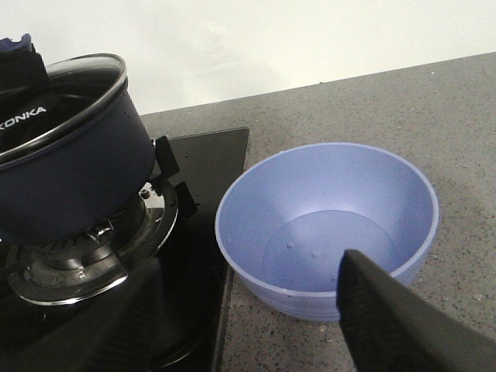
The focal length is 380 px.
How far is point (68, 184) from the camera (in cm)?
28.0
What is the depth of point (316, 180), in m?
0.326
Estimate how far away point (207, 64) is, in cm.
56.2
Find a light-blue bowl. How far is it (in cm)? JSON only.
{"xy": [319, 201], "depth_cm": 33.2}
